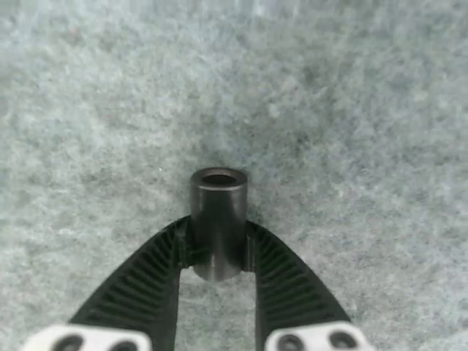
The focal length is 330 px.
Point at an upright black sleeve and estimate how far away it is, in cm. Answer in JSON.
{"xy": [218, 216], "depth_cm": 10.3}
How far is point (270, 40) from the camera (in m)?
0.100
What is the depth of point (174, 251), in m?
0.103
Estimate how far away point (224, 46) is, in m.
0.101
